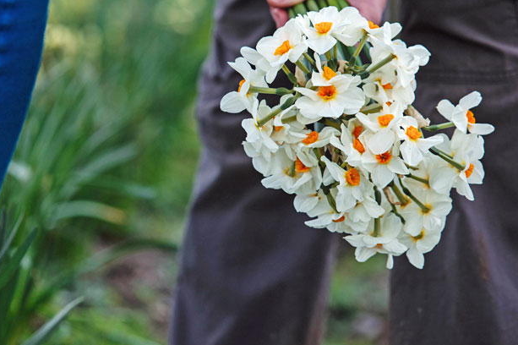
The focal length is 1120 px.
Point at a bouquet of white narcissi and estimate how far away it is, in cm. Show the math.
Position in the image: (355, 134)
Opposite edges: (264, 37), (444, 225)
Size in pixels = √((444 − 264)² + (225 − 37)²) = 260 px
Physical size ≈ 18.8 cm
Depth = focal length × physical size / size in pixels = 1120 × 18.8 / 260 = 81.0 cm
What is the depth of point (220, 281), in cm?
110.0
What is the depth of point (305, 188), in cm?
82.8
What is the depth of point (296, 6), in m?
0.919
